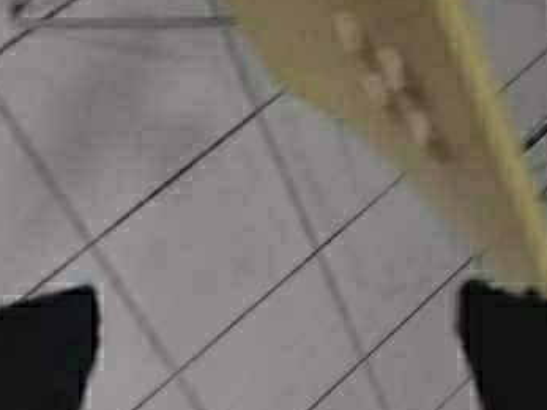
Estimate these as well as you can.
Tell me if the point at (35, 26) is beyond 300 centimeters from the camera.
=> no
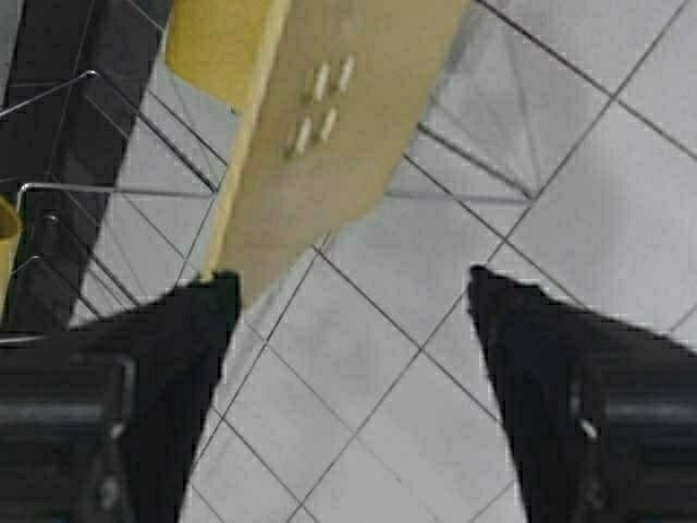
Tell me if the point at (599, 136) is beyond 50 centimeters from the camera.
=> yes
